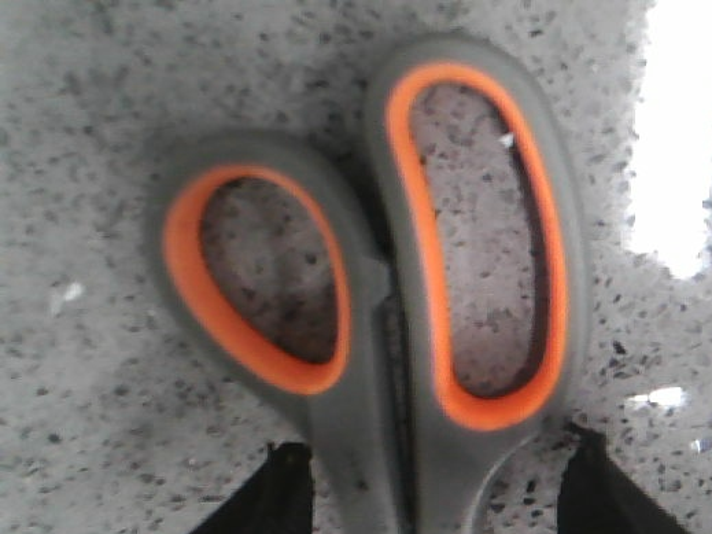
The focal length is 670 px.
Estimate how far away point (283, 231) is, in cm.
13.0
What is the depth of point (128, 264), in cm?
13.4
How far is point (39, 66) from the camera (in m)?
0.126
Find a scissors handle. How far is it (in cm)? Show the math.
Location: (468, 433)
Edge pixels: (408, 327), (587, 305)
Apparent span = √((587 − 408)² + (327 − 305)²) = 180 px
Real span ≈ 3.2 cm
Distance from the camera = focal length × real span / apparent span = 670 × 3.2 / 180 = 11.9 cm
